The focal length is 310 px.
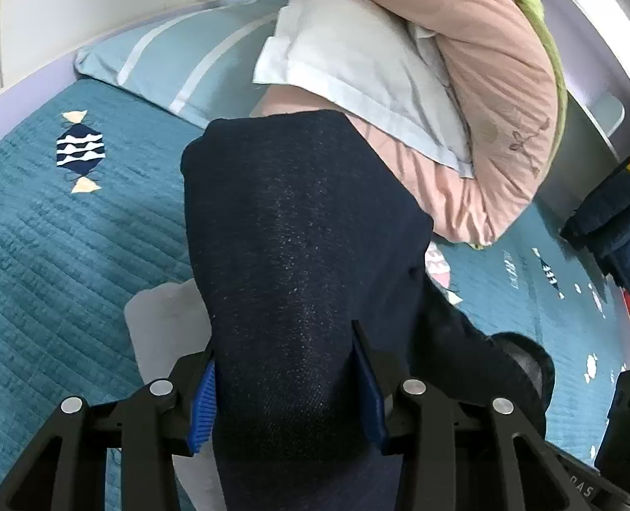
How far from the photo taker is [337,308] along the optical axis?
11.3 cm

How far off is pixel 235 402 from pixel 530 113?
1.529 feet

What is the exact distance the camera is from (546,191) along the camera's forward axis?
0.976m

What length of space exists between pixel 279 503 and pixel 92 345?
0.687 feet

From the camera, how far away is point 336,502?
0.084 meters

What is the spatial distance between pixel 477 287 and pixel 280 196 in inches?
18.31

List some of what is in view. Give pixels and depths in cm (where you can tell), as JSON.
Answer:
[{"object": "striped blue pillow", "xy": [186, 56], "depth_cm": 36.0}, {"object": "teal quilted bedspread", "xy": [9, 252]}, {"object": "pink duvet", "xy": [464, 51], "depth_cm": 30.8}, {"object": "grey garment", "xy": [166, 323], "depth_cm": 23.8}]

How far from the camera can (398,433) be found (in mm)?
65

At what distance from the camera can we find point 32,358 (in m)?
0.165

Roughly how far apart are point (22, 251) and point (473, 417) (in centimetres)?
34.7

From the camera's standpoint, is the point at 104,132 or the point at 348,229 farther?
the point at 104,132

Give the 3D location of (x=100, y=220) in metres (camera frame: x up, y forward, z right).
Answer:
(0.034, 0.256, -0.213)

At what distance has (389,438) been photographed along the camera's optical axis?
0.065 meters

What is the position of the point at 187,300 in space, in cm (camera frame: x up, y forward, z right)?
(-4.0, 25.4, -11.0)

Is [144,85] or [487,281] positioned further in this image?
[487,281]

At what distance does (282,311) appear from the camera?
4.04 inches

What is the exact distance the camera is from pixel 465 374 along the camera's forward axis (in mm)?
174

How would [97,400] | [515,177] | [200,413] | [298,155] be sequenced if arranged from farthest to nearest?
[515,177] > [97,400] > [298,155] > [200,413]
